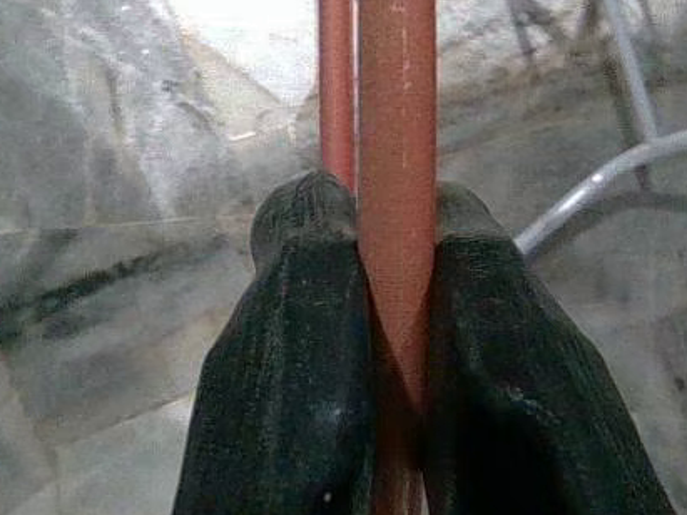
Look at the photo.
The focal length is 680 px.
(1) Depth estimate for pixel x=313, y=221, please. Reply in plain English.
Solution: Estimated at 0.078 metres.
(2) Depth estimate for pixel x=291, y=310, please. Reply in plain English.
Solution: Estimated at 0.063 metres.
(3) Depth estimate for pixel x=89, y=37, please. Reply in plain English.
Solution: Estimated at 0.682 metres.
